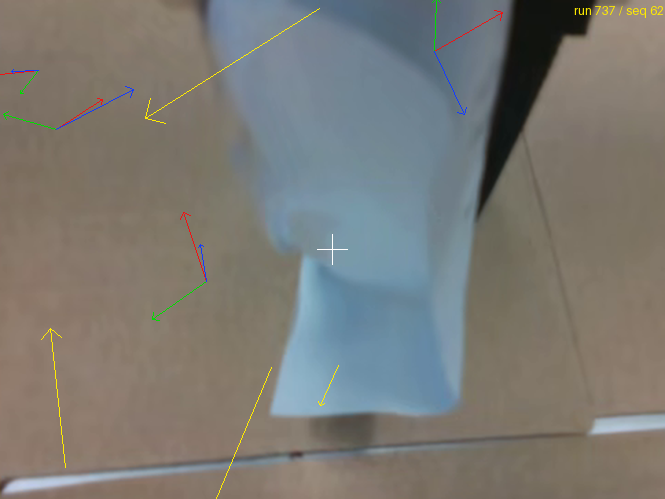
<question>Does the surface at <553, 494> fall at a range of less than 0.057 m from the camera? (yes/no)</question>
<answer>No.</answer>
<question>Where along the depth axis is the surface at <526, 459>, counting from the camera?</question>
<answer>Approximately 0.121 m.</answer>
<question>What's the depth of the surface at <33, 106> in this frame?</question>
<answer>Approximately 0.145 m.</answer>
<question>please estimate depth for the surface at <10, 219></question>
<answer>Approximately 0.134 m.</answer>
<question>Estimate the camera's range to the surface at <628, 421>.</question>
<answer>Approximately 0.125 m.</answer>
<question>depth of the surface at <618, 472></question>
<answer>Approximately 0.121 m.</answer>
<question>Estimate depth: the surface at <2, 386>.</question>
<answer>Approximately 0.121 m.</answer>
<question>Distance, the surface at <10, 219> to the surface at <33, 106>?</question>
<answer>Approximately 0.022 m.</answer>
